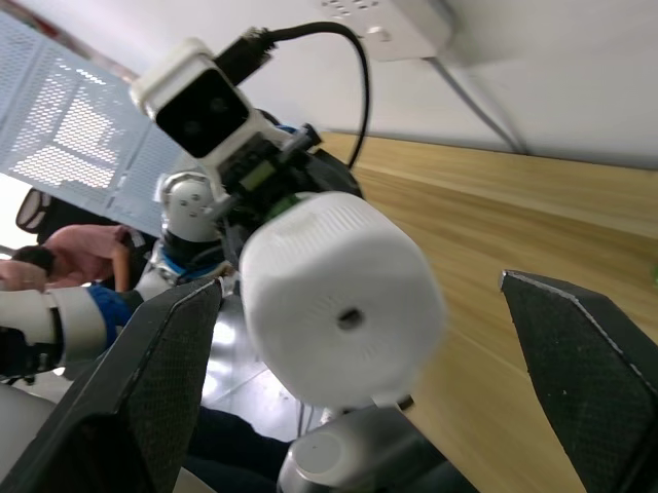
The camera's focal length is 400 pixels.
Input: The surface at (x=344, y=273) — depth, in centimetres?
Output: 10.6 centimetres
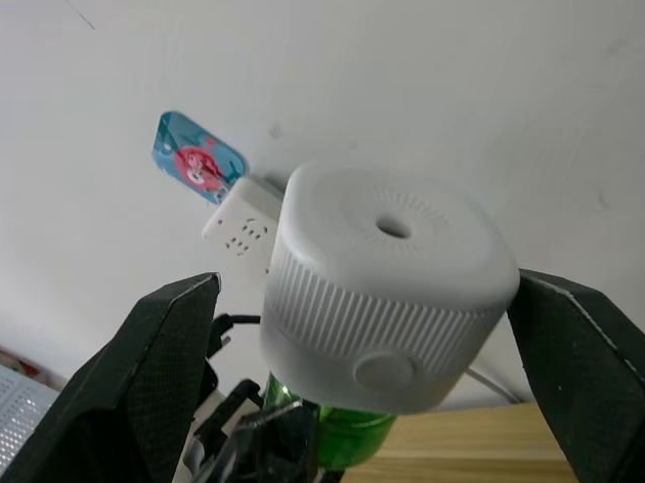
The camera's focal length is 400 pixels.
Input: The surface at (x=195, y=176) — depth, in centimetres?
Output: 37.3 centimetres
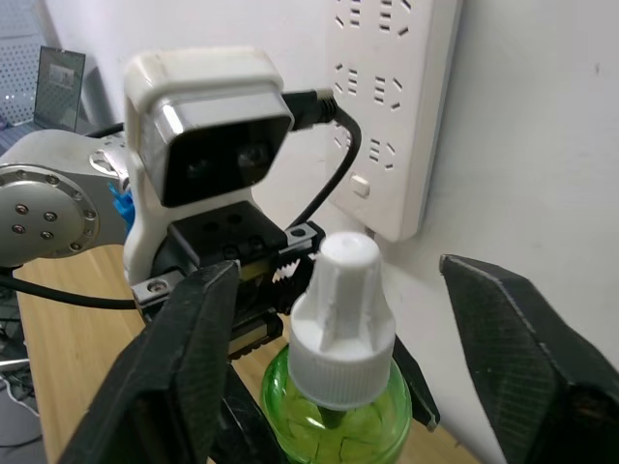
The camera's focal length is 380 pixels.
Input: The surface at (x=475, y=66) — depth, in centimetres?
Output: 22.4 centimetres
